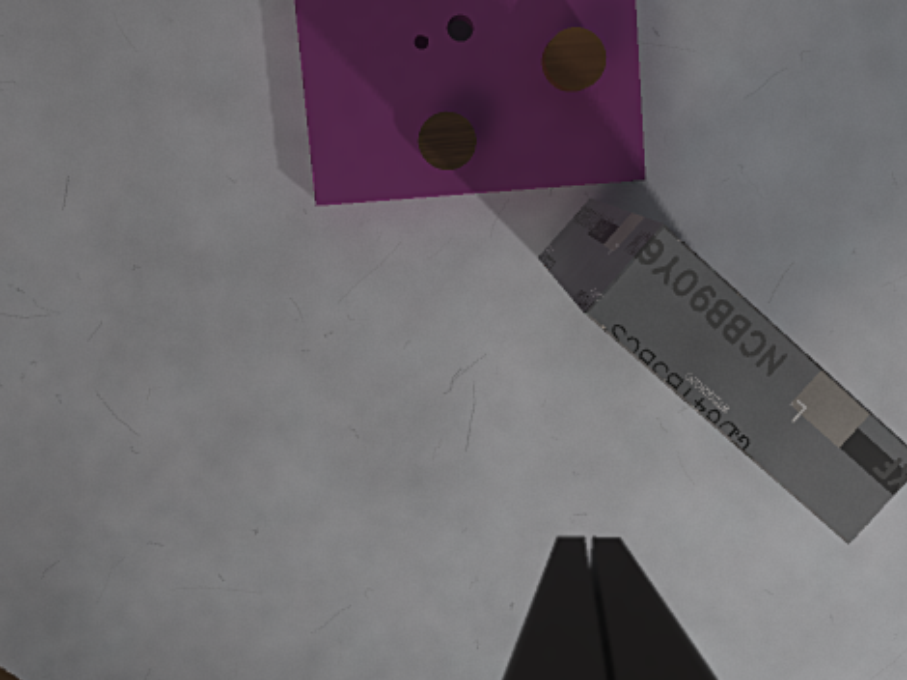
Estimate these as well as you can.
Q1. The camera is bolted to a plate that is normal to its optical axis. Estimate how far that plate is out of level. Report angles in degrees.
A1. about 11°

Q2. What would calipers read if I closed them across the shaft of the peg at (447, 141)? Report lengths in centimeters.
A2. about 2.3 cm

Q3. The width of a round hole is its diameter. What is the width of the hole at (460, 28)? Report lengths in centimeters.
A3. about 1.0 cm

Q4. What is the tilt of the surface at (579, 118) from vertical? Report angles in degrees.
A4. about 90°

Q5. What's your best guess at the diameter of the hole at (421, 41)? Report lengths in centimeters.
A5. about 0.6 cm

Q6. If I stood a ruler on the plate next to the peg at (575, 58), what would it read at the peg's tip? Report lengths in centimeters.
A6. about 1.5 cm

